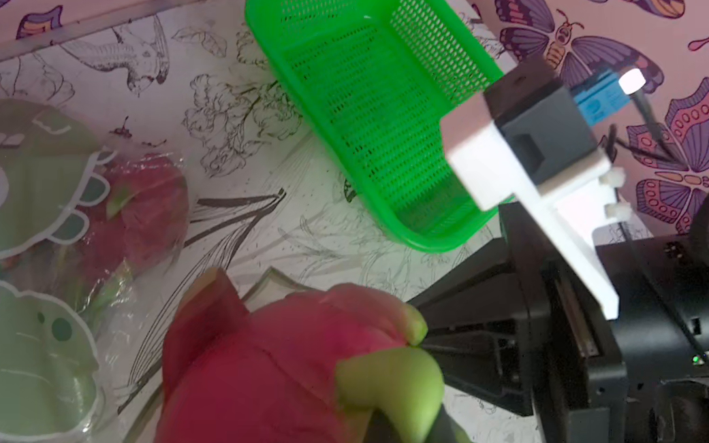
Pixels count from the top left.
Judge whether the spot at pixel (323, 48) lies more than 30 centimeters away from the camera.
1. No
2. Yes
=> 2
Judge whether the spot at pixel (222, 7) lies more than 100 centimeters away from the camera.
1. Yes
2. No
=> 2
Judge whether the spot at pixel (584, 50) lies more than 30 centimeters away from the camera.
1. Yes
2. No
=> 1
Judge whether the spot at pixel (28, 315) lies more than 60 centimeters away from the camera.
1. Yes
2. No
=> 2
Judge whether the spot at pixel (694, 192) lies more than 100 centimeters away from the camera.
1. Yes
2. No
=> 2
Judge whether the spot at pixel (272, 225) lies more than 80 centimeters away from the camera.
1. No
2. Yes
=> 1
